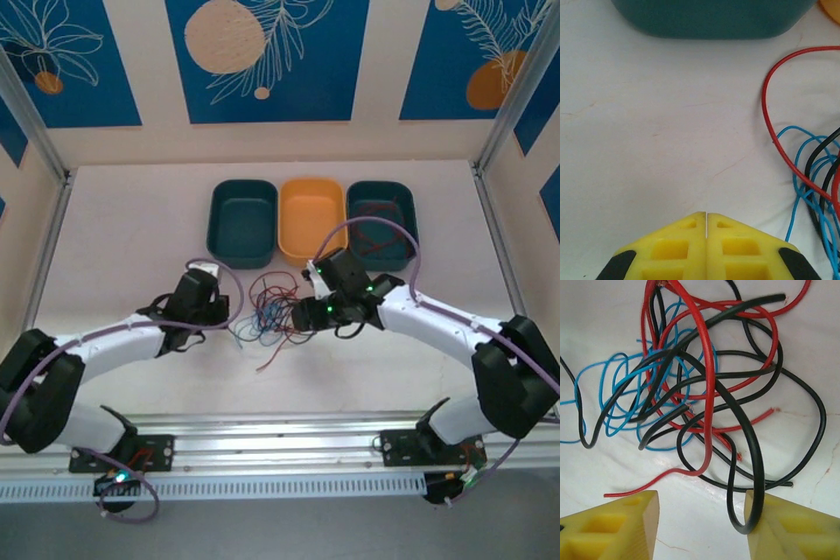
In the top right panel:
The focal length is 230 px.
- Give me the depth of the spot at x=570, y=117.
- Around 5.3 inches.
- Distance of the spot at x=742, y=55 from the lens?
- That's 6.6 inches.
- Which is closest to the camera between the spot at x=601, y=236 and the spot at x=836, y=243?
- the spot at x=601, y=236
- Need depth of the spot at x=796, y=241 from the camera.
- 5.7 inches.
